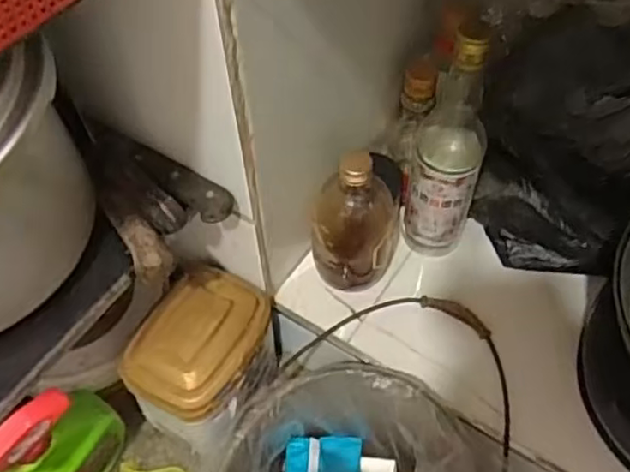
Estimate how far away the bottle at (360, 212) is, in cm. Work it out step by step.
Opposite edges: (352, 150), (352, 291)
Real span ≈ 14.0 cm
Apparent span = 291 − 150 = 141 px
Focal length ≈ 650 px
Distance from the camera = focal length × real span / apparent span = 650 × 14.0 / 141 = 64.5 cm
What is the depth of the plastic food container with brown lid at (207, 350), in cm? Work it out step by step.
Opposite edges: (250, 282), (153, 425)
Real span ≈ 18.5 cm
Apparent span = √((250 − 153)² + (425 − 282)²) = 173 px
Distance from the camera = focal length × real span / apparent span = 650 × 18.5 / 173 = 69.5 cm
